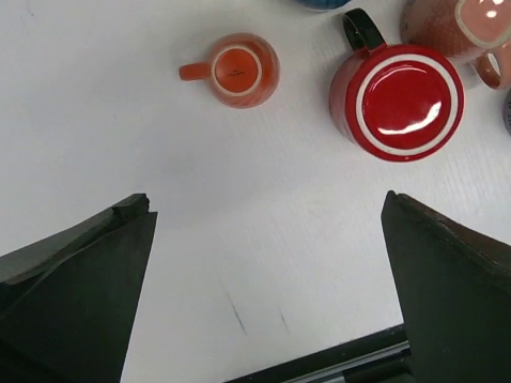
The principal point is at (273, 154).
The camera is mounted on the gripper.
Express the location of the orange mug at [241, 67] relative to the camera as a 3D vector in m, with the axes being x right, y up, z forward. (-0.024, 0.065, 0.315)
